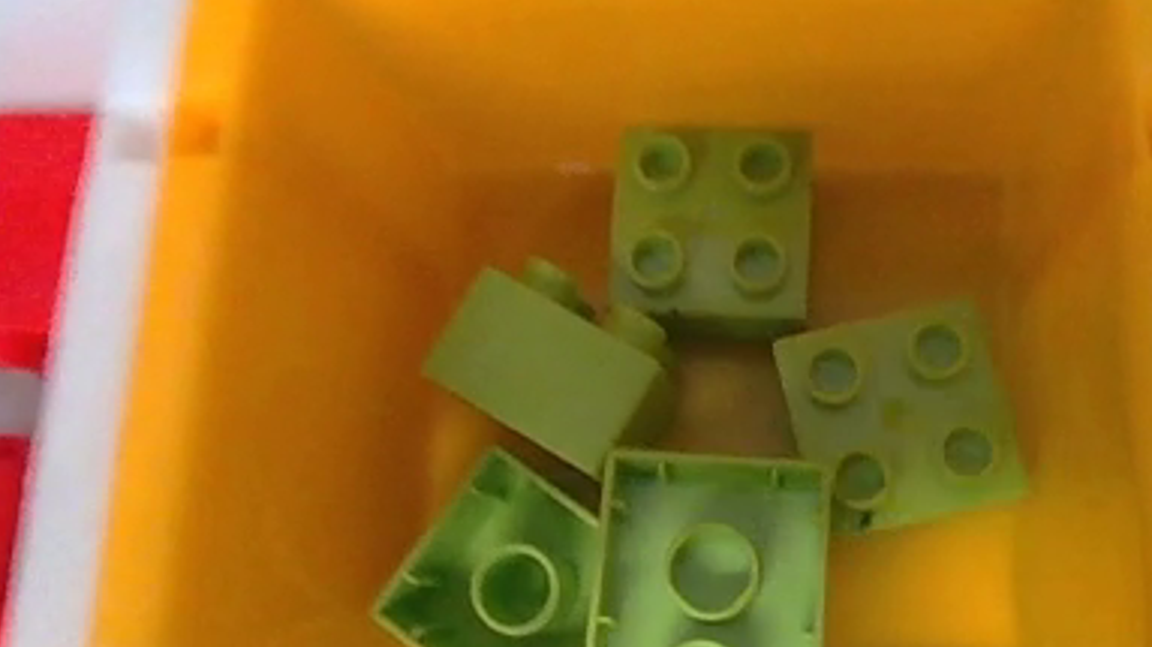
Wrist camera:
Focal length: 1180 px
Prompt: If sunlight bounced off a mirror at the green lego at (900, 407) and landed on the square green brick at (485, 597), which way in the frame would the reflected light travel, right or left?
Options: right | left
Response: left

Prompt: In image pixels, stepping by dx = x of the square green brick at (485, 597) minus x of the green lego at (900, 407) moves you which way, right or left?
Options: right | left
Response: left

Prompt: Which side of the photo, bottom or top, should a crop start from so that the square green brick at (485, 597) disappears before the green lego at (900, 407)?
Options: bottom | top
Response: bottom

